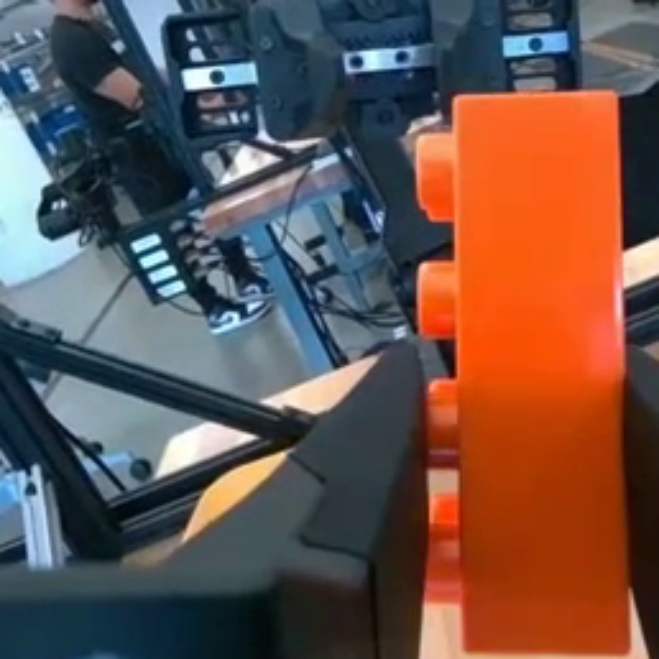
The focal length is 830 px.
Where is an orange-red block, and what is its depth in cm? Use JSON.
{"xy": [527, 353], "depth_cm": 9.8}
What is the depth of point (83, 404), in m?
3.17
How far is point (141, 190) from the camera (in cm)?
202.1
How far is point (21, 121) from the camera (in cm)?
507.4
